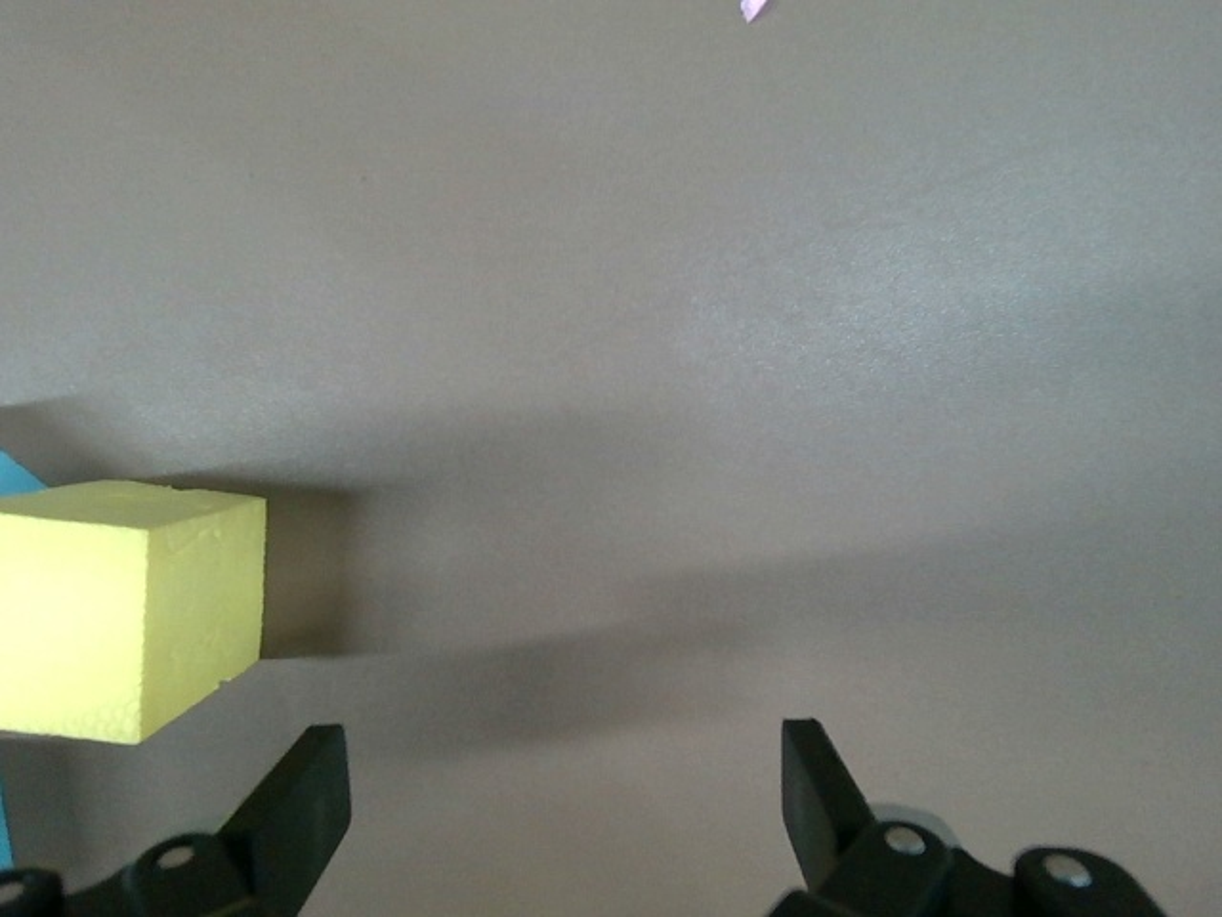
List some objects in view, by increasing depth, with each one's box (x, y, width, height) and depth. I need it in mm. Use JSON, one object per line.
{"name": "yellow foam block", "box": [0, 481, 265, 262], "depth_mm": 195}
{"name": "blue foam block", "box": [0, 451, 46, 46], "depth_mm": 252}

